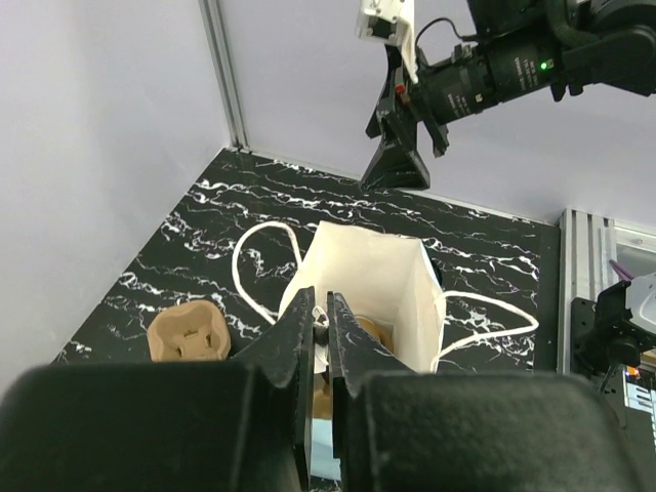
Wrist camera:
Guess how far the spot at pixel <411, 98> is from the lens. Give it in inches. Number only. 13.8
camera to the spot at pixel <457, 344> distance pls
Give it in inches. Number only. 24.8
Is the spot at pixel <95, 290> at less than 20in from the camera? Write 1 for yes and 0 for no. 0
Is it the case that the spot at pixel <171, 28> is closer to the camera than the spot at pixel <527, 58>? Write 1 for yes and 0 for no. 0
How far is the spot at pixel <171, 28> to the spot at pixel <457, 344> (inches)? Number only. 27.5
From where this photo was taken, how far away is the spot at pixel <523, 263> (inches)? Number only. 28.5
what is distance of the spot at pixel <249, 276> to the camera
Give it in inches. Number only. 27.9
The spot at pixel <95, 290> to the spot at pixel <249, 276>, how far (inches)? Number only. 10.0
